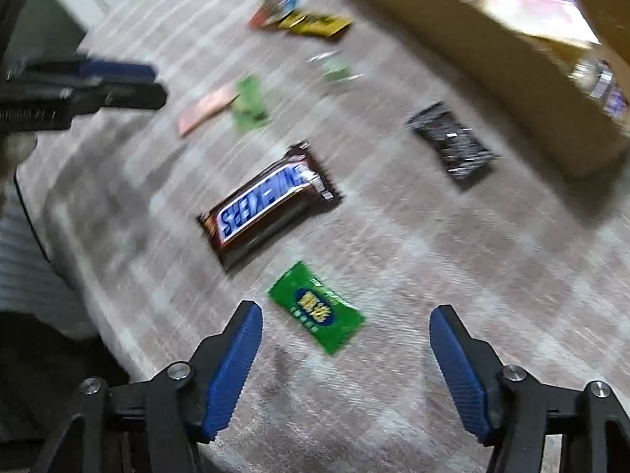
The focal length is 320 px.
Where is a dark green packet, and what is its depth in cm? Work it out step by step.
Location: (322, 311)
Opposite edges: (283, 274), (349, 337)
Size in the image = sqrt((349 - 283)^2 + (337 - 274)^2) = 91 px
True size: about 4.6 cm
Depth = focal length * true size / size in the image = 320 * 4.6 / 91 = 16.2 cm
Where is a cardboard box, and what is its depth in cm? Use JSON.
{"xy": [521, 72], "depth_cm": 13.5}
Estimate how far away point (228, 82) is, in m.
0.207
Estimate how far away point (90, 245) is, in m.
0.187
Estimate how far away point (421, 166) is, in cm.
17.3
